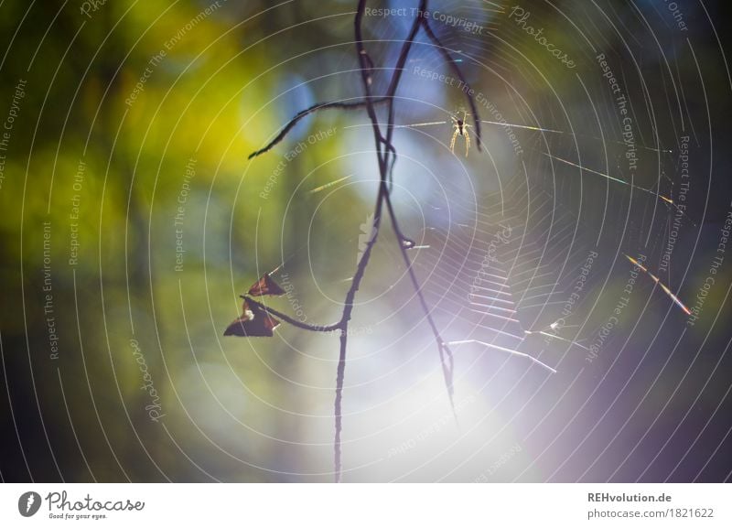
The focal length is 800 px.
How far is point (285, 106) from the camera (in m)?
0.332
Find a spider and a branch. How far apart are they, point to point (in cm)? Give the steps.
Spider: pixel (460, 132), depth ~ 33.0 cm
Branch: pixel (309, 113), depth ~ 33.2 cm
Offset across the image ~ 6.3 cm
Depth offset = 33.2 - 33.0 = 0.2 cm
Straight-line distance = sqrt(offset across the image**2 + depth offset**2) = sqrt(6.3**2 + 0.2**2) = 6.3 cm
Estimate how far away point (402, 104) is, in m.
0.331
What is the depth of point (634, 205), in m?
0.334
